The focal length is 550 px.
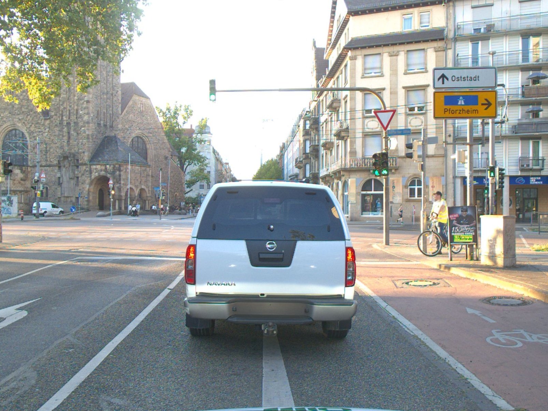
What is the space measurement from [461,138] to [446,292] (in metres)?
41.2

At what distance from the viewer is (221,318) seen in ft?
17.7

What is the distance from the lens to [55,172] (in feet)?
258

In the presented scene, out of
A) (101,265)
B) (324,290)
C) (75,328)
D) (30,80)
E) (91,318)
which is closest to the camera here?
(324,290)

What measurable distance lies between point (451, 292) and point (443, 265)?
3.07 meters

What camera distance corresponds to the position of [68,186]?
77.2m

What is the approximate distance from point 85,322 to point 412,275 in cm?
692

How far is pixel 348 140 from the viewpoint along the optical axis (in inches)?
2072

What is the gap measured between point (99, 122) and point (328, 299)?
78.6 metres

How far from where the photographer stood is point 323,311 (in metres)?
5.39

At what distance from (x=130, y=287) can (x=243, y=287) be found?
5.13 m

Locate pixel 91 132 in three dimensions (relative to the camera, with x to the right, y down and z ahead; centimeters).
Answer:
(-2529, -971, 7694)

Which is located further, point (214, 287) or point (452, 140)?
point (452, 140)

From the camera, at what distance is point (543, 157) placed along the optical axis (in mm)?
45587

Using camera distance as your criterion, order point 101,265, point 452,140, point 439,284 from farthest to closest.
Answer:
1. point 452,140
2. point 101,265
3. point 439,284

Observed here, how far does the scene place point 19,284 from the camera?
1077cm

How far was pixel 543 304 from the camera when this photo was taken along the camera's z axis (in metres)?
7.98

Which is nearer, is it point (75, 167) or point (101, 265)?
point (101, 265)

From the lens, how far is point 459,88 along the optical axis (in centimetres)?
1318

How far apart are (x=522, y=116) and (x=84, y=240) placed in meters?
37.7

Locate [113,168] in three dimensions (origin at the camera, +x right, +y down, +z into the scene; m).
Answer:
(-21.61, -4.75, 74.67)

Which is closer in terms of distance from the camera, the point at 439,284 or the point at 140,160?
the point at 439,284

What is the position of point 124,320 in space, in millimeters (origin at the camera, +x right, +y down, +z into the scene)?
(-1960, 1430, 7262)
